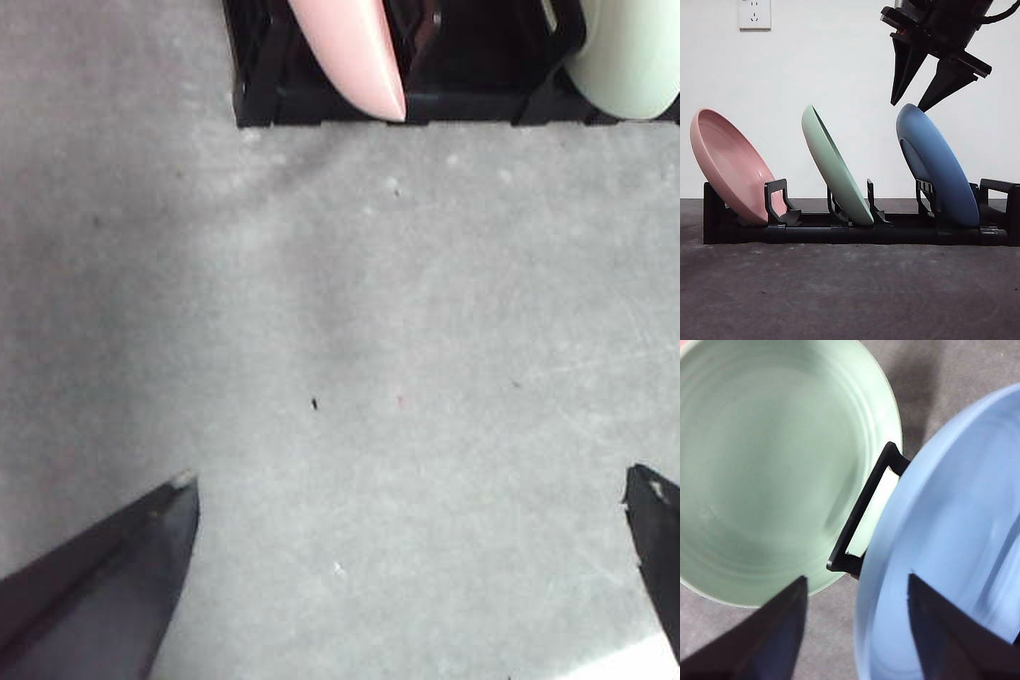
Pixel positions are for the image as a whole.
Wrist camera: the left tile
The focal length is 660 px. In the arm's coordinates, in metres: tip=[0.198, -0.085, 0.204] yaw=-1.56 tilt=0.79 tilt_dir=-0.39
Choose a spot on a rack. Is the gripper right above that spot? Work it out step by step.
Rack: pixel (264, 102)
Going straight down, the gripper lands at: (258, 542)
Gap right in the image ≈ -0.018 m
Gap up in the image ≈ 0.198 m
Image right, in the arm's axes = (cos(yaw), sin(yaw)) = (cos(-1.56), sin(-1.56)) = (0.011, -1.000)
Image up, in the arm's axes = (-sin(yaw), cos(yaw)) = (1.000, 0.011)
Move = gap right * image right + gap up * image up = -0.018 * (0.011, -1.000) + 0.198 * (1.000, 0.011) = (0.198, 0.020) m
New position = tip + move = (0.198, -0.085) + (0.198, 0.020) = (0.396, -0.065) m
Length of the move = sqrt(0.198^2 + 0.020^2) = 0.199 m
Lined up (within 0.02 m)? 0.199 >= 0.02, so no
